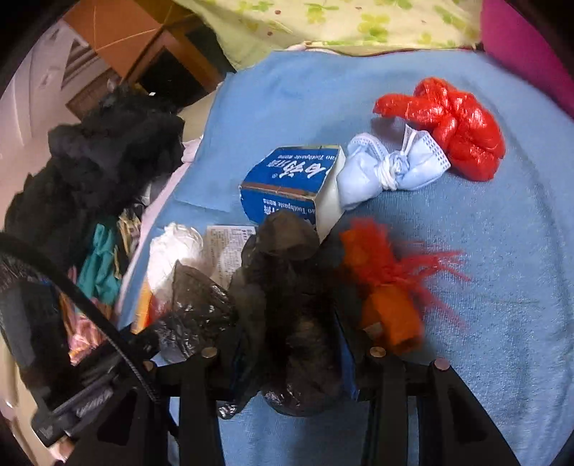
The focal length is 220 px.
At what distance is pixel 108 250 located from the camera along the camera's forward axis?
37.6 centimetres

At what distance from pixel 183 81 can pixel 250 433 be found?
1040 millimetres

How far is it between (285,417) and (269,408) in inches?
0.51

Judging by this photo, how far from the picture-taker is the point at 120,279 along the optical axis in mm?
379

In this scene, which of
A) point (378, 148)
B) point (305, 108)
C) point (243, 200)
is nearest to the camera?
point (378, 148)

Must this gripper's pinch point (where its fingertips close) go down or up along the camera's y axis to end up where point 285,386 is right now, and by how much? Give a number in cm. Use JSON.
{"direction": "down", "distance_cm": 2.5}

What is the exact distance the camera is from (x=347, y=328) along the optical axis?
0.089 metres

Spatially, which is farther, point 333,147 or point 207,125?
point 207,125

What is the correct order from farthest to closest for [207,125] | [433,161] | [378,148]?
[207,125] > [378,148] > [433,161]

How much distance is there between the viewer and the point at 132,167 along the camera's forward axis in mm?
400

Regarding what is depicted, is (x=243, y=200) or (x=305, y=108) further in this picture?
(x=305, y=108)

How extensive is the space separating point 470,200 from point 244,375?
16.4 centimetres

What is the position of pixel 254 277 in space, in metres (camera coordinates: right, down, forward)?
(-0.017, 0.012, 0.104)

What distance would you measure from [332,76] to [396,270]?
0.405 m

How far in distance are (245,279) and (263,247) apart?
18mm

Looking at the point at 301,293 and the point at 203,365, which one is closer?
the point at 203,365

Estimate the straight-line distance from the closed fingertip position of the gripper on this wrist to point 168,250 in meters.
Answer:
0.098

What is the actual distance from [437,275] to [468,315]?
3.0 centimetres

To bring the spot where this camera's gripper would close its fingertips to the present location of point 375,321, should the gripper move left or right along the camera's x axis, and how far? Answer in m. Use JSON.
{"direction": "right", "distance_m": 0.038}

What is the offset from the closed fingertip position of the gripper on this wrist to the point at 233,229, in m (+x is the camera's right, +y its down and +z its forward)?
(-0.054, -0.059, 0.071)

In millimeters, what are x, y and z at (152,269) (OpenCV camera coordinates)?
(-106, 12, 146)

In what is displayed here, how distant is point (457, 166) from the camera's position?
108 mm

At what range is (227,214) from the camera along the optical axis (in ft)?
0.776

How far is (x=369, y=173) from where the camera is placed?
13.3 centimetres

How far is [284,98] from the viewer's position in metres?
0.346

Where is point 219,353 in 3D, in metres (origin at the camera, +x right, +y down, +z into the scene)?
(-0.028, 0.039, 0.077)

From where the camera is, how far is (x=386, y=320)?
87mm
